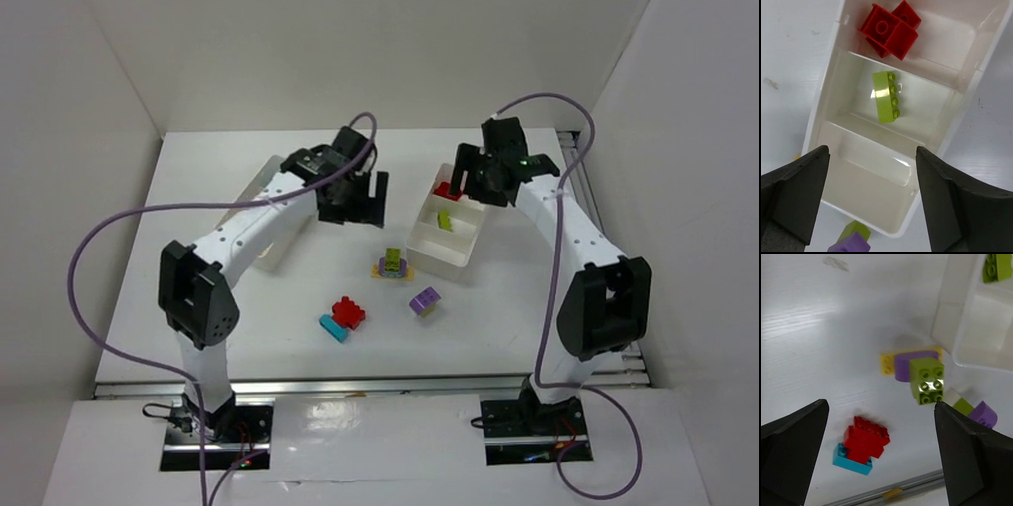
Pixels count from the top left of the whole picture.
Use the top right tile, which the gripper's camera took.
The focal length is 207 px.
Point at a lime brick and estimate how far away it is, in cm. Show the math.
Position in the image: (885, 97)
Endpoints: (883, 71), (888, 122)
Apparent size = sqrt((888 - 883)**2 + (122 - 71)**2) = 51 px
Physical size ~ 6.4 cm
Distance = focal length * physical size / apparent size = 207 * 6.4 / 51 = 26.0 cm
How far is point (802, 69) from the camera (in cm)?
31.8
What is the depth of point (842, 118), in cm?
27.5
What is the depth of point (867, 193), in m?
0.283
